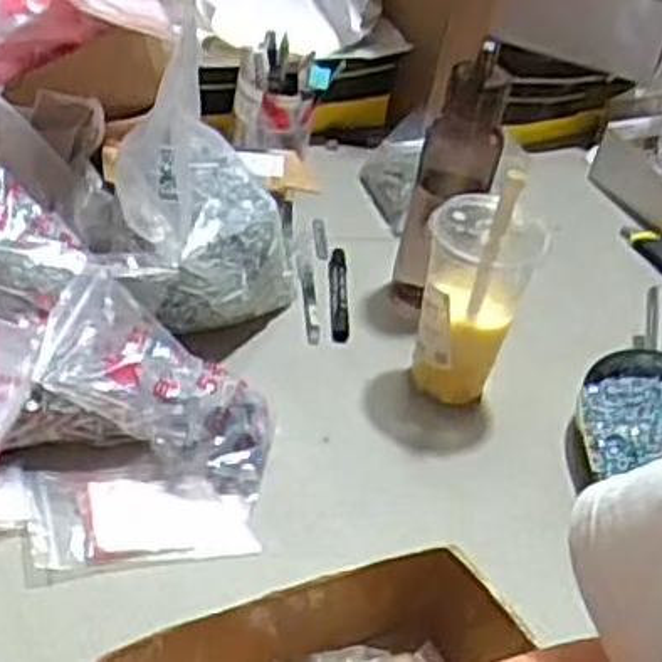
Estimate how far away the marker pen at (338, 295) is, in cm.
99.7
